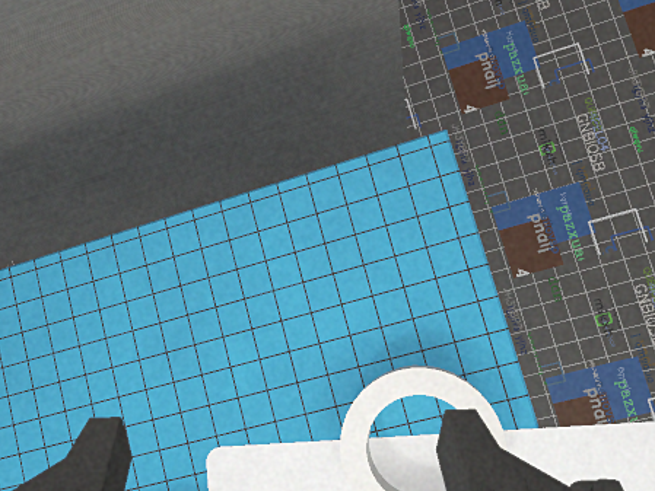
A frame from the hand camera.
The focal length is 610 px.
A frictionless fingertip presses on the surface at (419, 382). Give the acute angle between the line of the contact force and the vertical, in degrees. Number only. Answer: 0
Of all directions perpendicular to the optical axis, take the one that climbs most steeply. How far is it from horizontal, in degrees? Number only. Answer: 11
